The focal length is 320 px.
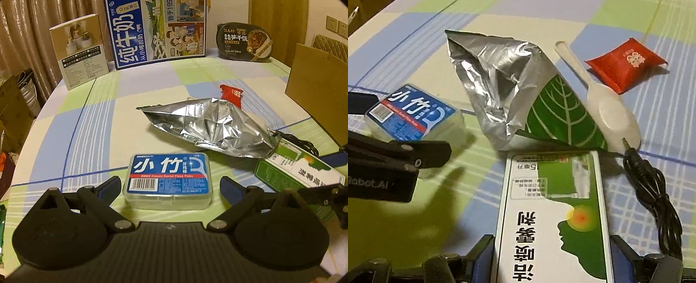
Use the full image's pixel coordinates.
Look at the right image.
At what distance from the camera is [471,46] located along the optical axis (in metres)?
0.265

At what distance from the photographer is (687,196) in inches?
7.47

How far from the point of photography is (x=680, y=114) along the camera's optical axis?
237 mm

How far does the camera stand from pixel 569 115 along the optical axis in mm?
205

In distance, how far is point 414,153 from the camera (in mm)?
187

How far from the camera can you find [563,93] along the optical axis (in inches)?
8.43

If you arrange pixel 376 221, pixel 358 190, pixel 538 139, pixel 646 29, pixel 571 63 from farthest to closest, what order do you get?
pixel 646 29, pixel 571 63, pixel 376 221, pixel 538 139, pixel 358 190

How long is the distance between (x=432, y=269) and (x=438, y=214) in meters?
0.127

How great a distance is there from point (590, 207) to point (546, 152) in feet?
0.193

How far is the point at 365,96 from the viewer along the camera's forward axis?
24.6cm

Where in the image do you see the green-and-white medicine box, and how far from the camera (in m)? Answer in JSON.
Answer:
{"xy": [556, 233], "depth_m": 0.132}

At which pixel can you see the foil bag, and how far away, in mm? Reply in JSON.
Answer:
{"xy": [509, 91], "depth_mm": 222}

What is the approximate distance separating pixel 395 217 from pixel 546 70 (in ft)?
0.486

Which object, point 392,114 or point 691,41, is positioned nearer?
point 392,114

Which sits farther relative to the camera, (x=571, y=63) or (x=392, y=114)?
(x=571, y=63)

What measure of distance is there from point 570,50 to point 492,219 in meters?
0.185

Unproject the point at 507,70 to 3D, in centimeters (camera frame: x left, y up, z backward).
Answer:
(1.1, 5.3, -23.7)

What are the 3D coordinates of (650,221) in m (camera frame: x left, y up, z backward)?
(-0.079, -0.049, -0.183)

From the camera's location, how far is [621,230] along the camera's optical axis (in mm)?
182
